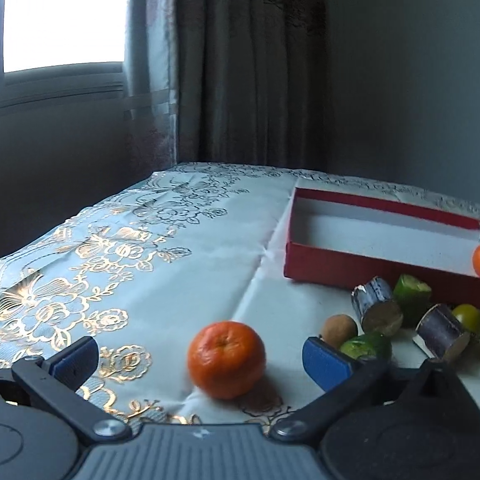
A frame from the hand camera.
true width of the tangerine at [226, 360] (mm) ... 44
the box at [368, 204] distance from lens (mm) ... 377
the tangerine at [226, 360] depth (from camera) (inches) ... 6.1
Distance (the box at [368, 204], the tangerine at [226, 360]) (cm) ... 33.6
